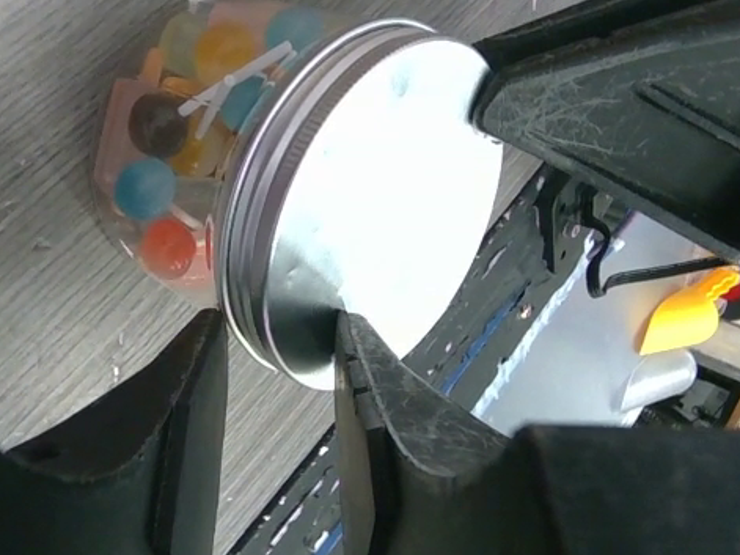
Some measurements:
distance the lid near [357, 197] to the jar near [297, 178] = 1.8 centimeters
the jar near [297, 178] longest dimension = 9.6 centimeters
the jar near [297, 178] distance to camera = 11.9 centimeters
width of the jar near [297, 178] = 6.2 centimeters
